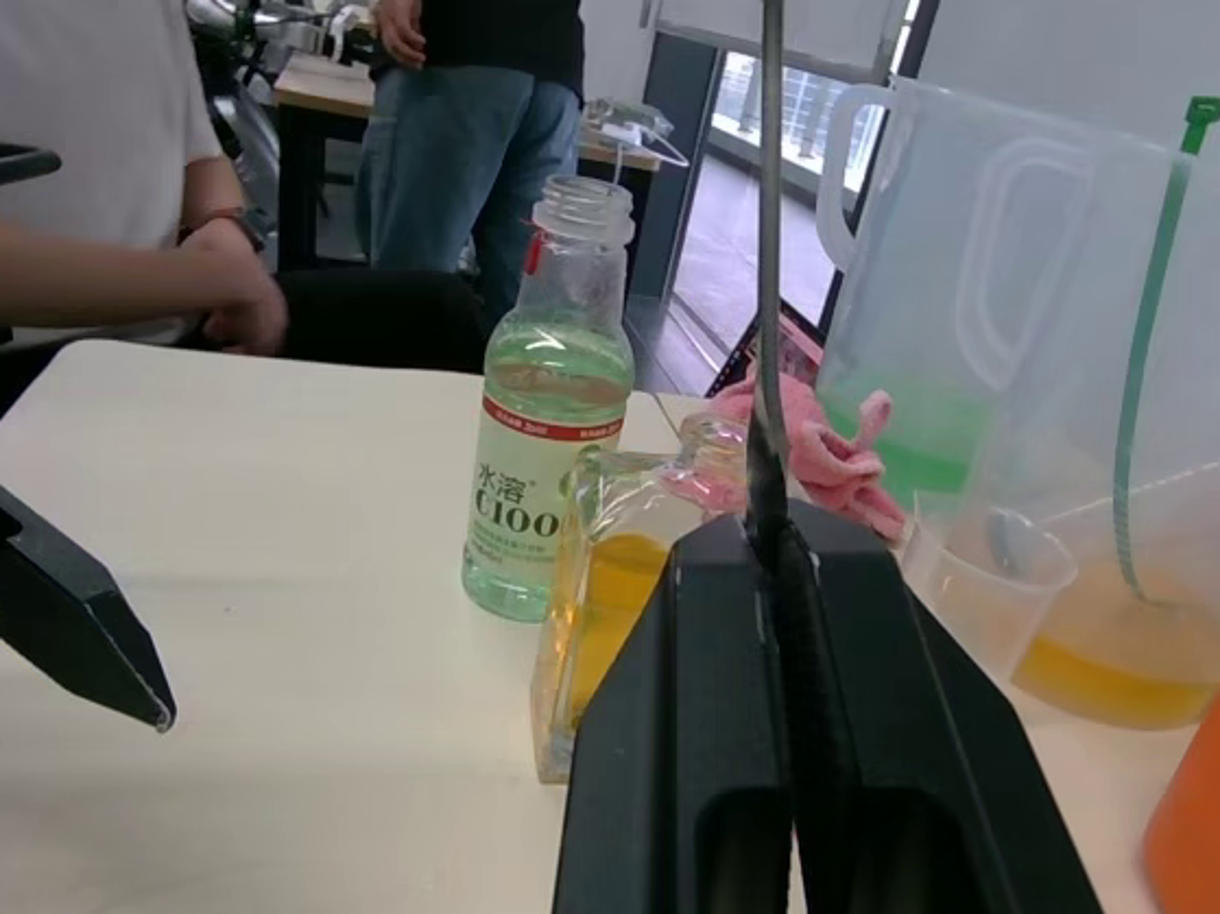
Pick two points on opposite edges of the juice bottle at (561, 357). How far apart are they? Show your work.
True size: about 19.8 cm
Edge pixels: (494, 611), (608, 186)
Size in pixels = sqrt((608 - 494)^2 + (611 - 186)^2) = 440 px
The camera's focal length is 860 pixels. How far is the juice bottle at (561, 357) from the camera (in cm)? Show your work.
Distance = focal length * true size / size in pixels = 860 * 19.8 / 440 = 38.7 cm
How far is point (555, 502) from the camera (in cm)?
37.7
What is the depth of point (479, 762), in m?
0.322
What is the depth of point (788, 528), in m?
0.083
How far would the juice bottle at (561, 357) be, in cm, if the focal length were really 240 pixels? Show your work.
Distance = focal length * true size / size in pixels = 240 * 19.8 / 440 = 10.8 cm
